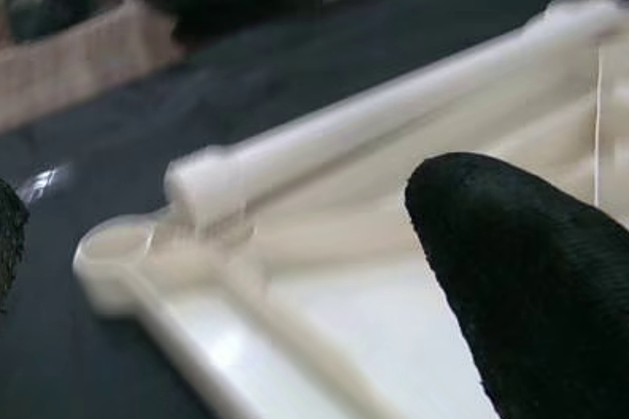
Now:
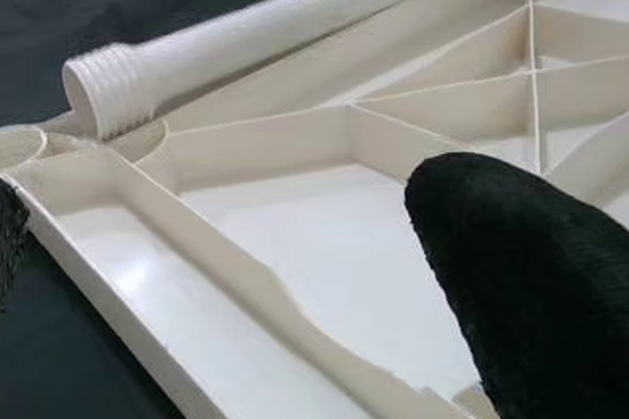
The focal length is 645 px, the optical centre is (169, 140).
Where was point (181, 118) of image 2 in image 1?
[269, 213]
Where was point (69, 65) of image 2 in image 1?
[170, 171]
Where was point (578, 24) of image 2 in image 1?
out of view
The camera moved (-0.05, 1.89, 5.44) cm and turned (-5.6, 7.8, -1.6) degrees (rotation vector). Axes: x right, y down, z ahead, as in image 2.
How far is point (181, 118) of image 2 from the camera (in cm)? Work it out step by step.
In image 1: (269, 213)
Lens distortion: small
Without the rotation = (269, 213) rotated by (5.6, -7.8, 1.6) degrees = (179, 151)
Shift in y = 151 - 118 = 33 px
Pixels from centre = 151 - 140 = 11 px
Depth = (focal length * move down - pixels from centre * move ahead) / shift = (645 * 1.89 - 11 * 5.44) / 33 = (1219.05 - 59.84) / 33 = 1159.21 / 33 = 35.1 cm
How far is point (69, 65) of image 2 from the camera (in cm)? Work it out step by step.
In image 1: (170, 171)
Lens distortion: small
Without the rotation = (170, 171) rotated by (5.6, -7.8, 1.6) degrees = (82, 107)
Shift in y = 107 - 65 = 42 px
Pixels from centre = 107 - 140 = -33 px
Depth = (focal length * move down - pixels from centre * move ahead) / shift = (645 * 1.89 - (-33) * 5.44) / 42 = (1219.05 - (-179.52)) / 42 = 1398.57 / 42 = 33.3 cm
